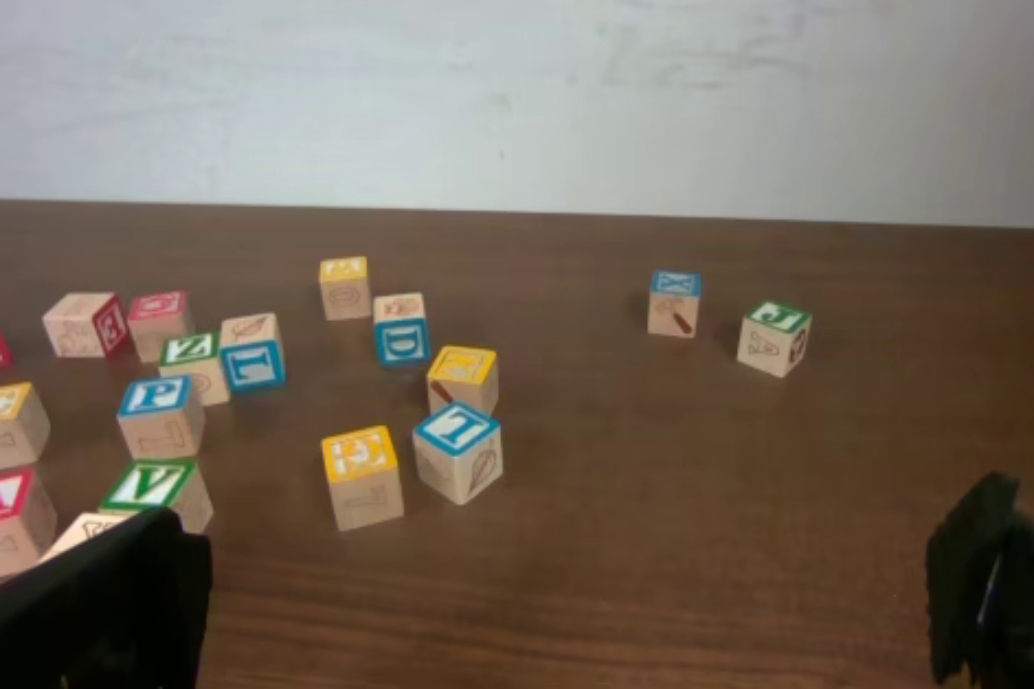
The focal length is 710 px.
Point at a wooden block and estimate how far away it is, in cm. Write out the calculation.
Location: (457, 439)
Opposite edges: (422, 480), (496, 421)
Size in the image = √((496 − 422)² + (480 − 421)²) = 95 px
Physical size ≈ 4.6 cm
Depth = focal length × physical size / size in the image = 710 × 4.6 / 95 = 34.4 cm
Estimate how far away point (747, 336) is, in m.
0.429
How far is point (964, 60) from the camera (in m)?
0.542
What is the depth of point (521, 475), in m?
0.355
